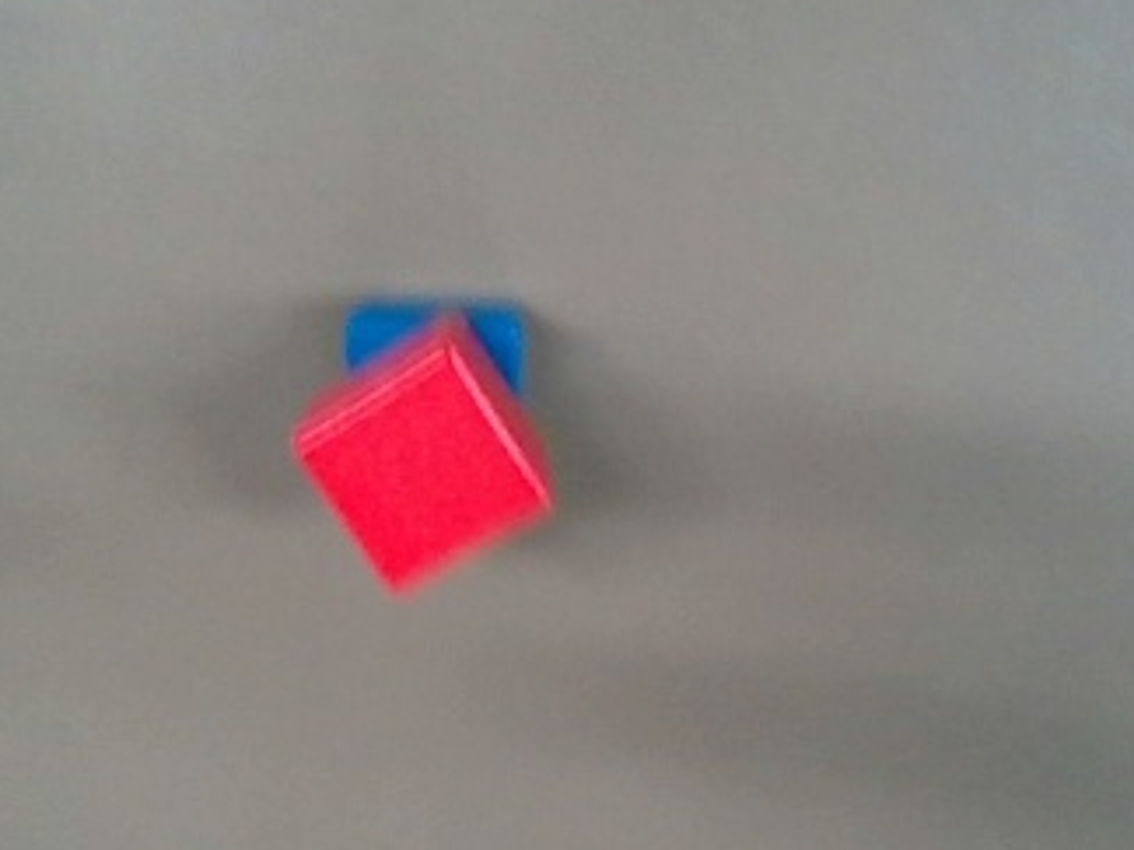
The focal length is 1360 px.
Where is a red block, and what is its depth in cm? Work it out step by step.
Pixel: (421, 449)
Opposite edges: (341, 513), (516, 403)
Apparent size = sqrt((516 - 341)^2 + (513 - 403)^2) = 207 px
Physical size: about 5.2 cm
Distance = focal length * physical size / apparent size = 1360 * 5.2 / 207 = 34.2 cm
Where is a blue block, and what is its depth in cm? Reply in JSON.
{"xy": [383, 327], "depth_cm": 38.4}
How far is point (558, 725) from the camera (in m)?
0.463
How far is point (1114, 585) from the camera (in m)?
0.448
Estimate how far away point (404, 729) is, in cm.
46.4
